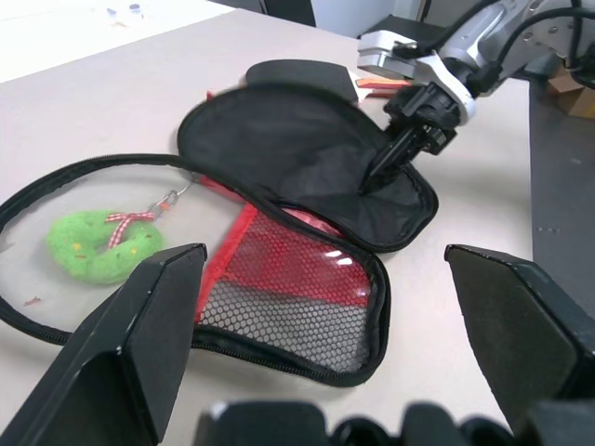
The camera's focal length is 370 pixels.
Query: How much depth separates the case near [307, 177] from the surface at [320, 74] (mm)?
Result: 190
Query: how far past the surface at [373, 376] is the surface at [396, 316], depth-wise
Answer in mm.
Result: 32
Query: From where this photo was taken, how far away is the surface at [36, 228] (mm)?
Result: 266
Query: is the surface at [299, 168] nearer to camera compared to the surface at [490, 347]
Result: No.
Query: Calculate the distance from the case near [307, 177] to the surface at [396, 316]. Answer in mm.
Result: 152
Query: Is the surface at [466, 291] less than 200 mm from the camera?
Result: Yes.
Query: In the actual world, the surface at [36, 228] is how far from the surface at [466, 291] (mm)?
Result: 292
